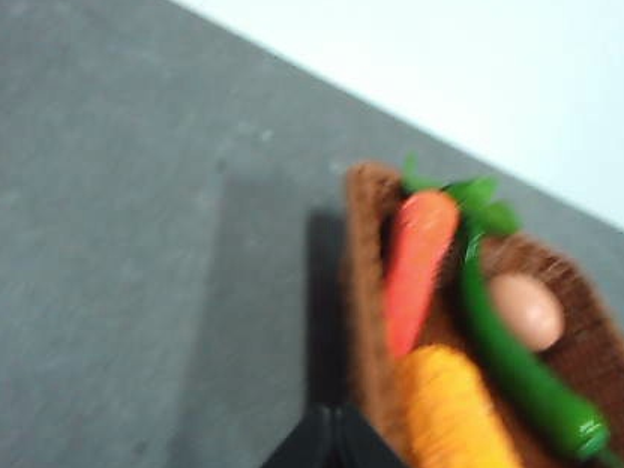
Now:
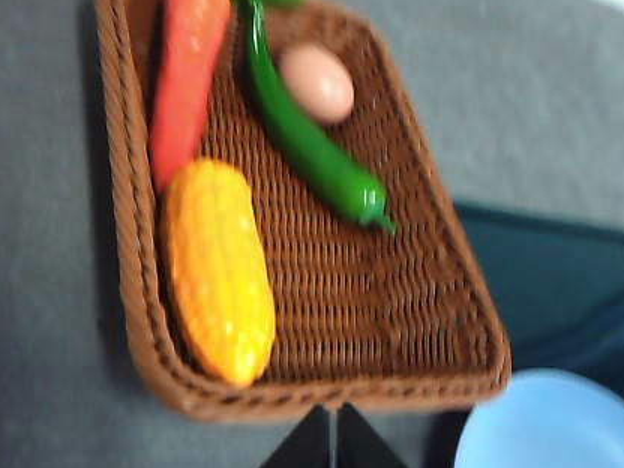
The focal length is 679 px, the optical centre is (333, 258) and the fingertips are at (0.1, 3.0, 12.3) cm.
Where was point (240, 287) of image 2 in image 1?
[497, 467]
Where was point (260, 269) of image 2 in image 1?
[505, 457]
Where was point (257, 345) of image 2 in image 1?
out of view
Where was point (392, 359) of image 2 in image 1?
out of view
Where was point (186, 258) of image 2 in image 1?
[431, 429]
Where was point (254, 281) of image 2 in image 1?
[508, 466]
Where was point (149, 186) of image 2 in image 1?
[386, 355]
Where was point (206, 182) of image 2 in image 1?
[441, 363]
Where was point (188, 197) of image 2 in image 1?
[423, 374]
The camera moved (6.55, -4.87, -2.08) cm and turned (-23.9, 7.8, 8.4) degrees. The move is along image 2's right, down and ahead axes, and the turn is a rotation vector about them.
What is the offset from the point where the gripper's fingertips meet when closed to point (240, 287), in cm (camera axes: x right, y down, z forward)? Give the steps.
Match in image 1: (497, 467)
Lens distortion: small
Without the rotation = (497, 467) rotated by (23.9, -7.8, -8.4) degrees = (404, 158)
Disparity in x = 404 - 240 = 164 px
Pixels from centre = 404 - 333 = 71 px
Depth = (focal length * move right - pixels from centre * move ahead) / disparity = (679 * 6.55 - 71 * (-2.08)) / 164 = (4447.45 - (-147.68)) / 164 = 4595.13 / 164 = 28.0 cm
Right of the camera = (x - centre x) * depth / focal length = (240 - 333) * 28.0 / 679 = -3.8 cm
Down from the camera = (y - centre y) * depth / focal length = (287 - 258) * 28.0 / 679 = 1.2 cm
From the fingertips = (right, down, depth) - fingertips = (-3.8, 1.2, 28.0) - (0.1, 3.0, 12.3) = (-3.9, -1.8, 15.7) cm
If I closed now, would that point be between the fingertips? no
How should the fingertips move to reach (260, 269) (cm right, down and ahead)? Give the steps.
Match in image 1: (505, 457)
Lens distortion: small
Without the rotation = (505, 457) rotated by (23.9, -7.8, -8.4) degrees = (411, 148)
Disparity in x = 411 - 260 = 151 px
Pixels from centre = 411 - 333 = 78 px
Depth = (focal length * move right - pixels from centre * move ahead) / disparity = (679 * 6.55 - 78 * (-2.08)) / 151 = (4447.45 - (-162.24)) / 151 = 4609.69 / 151 = 30.5 cm
Right of the camera = (x - centre x) * depth / focal length = (260 - 333) * 30.5 / 679 = -3.3 cm
Down from the camera = (y - centre y) * depth / focal length = (269 - 258) * 30.5 / 679 = 0.5 cm
From the fingertips = (right, down, depth) - fingertips = (-3.3, 0.5, 30.5) - (0.1, 3.0, 12.3) = (-3.4, -2.5, 18.2) cm
If I closed now, would that point be between the fingertips? no
